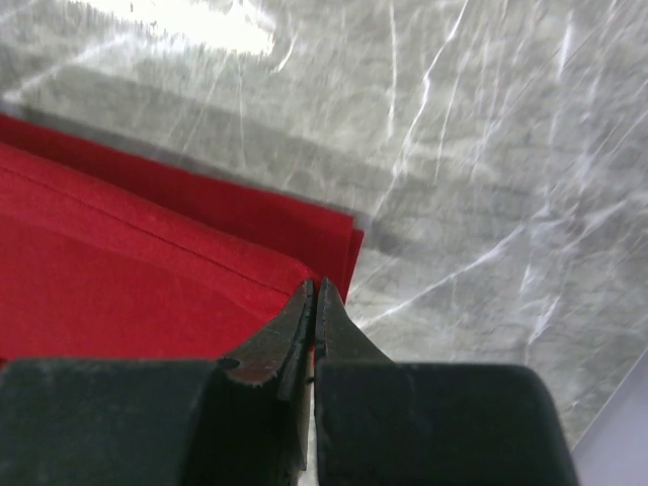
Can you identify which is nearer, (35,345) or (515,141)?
(515,141)

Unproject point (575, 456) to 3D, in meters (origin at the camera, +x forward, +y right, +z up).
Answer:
(0.248, 0.154, -0.136)

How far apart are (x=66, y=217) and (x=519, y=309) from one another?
24.8 centimetres

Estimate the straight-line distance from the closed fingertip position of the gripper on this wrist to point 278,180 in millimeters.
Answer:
79

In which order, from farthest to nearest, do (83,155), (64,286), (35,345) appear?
(35,345) → (64,286) → (83,155)

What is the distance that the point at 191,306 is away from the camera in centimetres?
23.6

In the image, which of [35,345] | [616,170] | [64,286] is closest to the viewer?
[616,170]

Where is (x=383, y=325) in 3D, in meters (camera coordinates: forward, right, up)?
(0.231, 0.030, -0.049)

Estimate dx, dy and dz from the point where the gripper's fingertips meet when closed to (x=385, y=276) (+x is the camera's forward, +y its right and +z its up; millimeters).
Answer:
(70, 35, -1)

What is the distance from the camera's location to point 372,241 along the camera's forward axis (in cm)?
21.2

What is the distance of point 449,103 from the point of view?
0.183m

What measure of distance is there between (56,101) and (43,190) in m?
0.048

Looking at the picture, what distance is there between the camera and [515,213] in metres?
0.197

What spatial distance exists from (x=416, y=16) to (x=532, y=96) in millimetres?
63

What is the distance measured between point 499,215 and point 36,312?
29.1 centimetres

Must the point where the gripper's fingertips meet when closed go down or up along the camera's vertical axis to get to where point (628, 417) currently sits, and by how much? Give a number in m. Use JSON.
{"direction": "down", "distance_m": 0.086}

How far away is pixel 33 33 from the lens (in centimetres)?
19.4

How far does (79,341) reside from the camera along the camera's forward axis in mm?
263

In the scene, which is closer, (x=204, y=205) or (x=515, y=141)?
(x=515, y=141)

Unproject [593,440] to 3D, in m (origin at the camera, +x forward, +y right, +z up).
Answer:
(0.242, 0.161, -0.123)

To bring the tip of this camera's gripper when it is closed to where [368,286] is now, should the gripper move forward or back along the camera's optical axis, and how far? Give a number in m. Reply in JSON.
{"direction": "forward", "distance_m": 0.073}

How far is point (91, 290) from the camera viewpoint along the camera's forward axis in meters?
0.244

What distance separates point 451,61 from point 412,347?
0.506 feet

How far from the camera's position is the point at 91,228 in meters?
0.208

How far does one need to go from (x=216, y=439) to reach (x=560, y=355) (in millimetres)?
238

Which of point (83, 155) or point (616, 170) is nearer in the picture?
point (616, 170)

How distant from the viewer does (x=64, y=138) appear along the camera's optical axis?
0.211m
